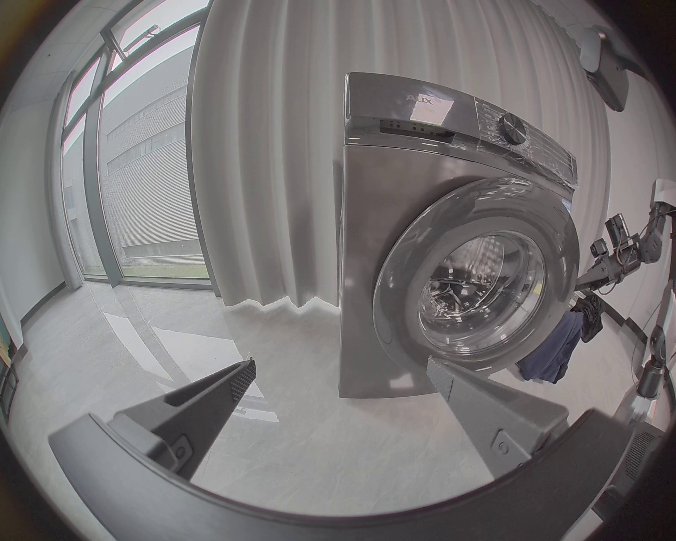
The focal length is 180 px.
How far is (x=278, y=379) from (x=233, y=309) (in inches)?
22.66

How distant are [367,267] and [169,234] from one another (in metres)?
1.421

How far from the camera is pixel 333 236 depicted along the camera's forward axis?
823mm

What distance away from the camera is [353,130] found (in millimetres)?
229

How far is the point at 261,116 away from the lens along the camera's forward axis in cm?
60.6

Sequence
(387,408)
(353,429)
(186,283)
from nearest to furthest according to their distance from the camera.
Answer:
(353,429) → (387,408) → (186,283)

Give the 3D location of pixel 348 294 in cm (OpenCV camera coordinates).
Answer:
(2.2, 4.7, 35.8)

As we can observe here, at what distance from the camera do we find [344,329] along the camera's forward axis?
40.1cm

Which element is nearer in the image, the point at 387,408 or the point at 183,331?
the point at 387,408

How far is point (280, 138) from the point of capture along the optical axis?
63.5 centimetres

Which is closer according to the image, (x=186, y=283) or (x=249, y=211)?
(x=249, y=211)

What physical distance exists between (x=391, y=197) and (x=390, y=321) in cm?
23.0

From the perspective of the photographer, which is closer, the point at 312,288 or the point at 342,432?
the point at 342,432

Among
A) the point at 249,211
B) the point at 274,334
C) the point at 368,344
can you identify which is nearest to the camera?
the point at 368,344

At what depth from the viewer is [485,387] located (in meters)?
0.053

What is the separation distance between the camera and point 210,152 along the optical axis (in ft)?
2.092

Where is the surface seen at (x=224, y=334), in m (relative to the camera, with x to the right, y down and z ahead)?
(-0.575, 0.325, 0.820)

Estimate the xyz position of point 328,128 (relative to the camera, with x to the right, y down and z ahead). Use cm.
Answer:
(-3.7, -56.9, 62.5)

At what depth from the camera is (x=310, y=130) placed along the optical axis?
65.5 centimetres

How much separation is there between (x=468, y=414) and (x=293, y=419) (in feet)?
2.123

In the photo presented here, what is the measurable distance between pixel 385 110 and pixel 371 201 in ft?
0.458

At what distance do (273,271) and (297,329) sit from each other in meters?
0.330

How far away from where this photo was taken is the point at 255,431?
440mm
